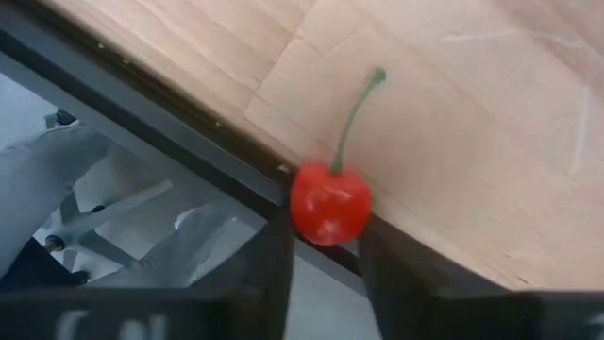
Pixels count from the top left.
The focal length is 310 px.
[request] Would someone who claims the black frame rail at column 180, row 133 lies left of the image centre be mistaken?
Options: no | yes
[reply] no
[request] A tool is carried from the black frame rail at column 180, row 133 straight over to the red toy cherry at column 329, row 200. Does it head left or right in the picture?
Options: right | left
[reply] right
